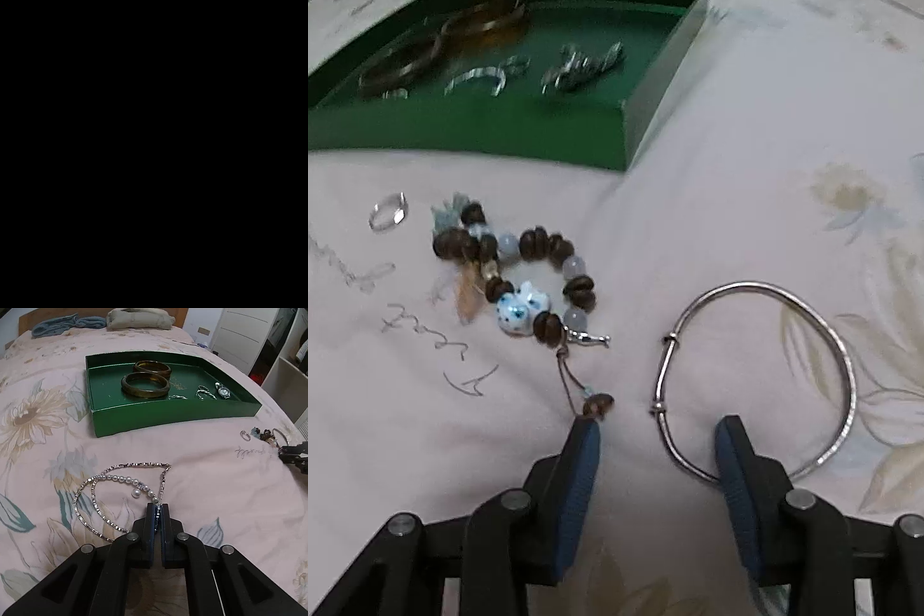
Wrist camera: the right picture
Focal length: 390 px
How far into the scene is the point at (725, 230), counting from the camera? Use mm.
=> ~136mm
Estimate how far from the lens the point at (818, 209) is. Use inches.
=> ~5.5in
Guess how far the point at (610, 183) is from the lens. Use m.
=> ~0.148m
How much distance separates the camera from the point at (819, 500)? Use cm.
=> ~6.8cm
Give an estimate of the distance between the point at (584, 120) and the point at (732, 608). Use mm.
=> ~165mm
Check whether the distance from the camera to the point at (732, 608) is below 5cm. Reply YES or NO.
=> NO
